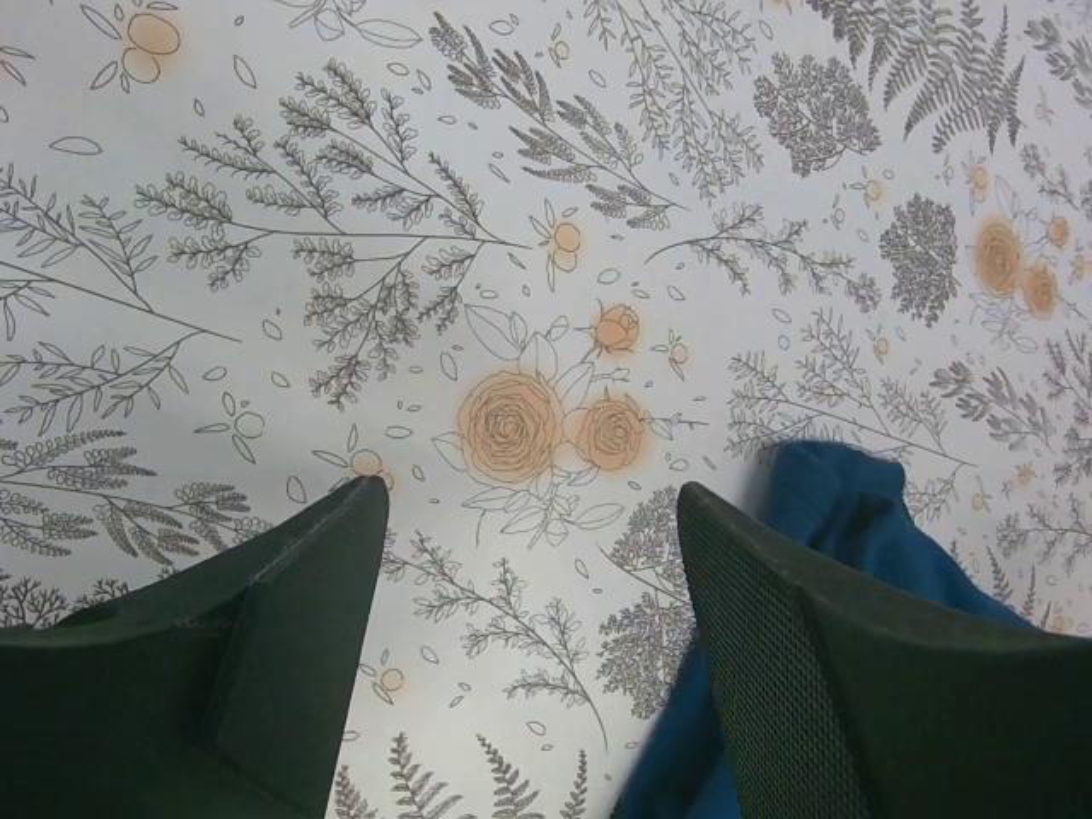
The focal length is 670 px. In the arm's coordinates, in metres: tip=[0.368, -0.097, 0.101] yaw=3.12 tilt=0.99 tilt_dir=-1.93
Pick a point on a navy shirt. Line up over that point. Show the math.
Navy shirt: at (853, 514)
Going straight down, the gripper lands at: (419, 476)
Offset right in the picture ≈ 0.189 m
Offset up in the picture ≈ -0.019 m
Picture right, in the arm's axes = (cos(yaw), sin(yaw)) = (cos(3.12), sin(3.12)) = (-1.000, 0.022)
Picture up, in the arm's axes = (-sin(yaw), cos(yaw)) = (-0.022, -1.000)
Move = offset right × picture right + offset up × picture up = 0.189 × (-1.000, 0.022) + (-0.019) × (-0.022, -1.000) = (-0.189, 0.023) m
Goal = tip + move = (0.368, -0.097) + (-0.189, 0.023) = (0.179, -0.074) m
Length of the move = √((-0.189)² + 0.023²) = 0.190 m
Lined up before moving (within 0.02 m)? 0.190 ≥ 0.02, so no
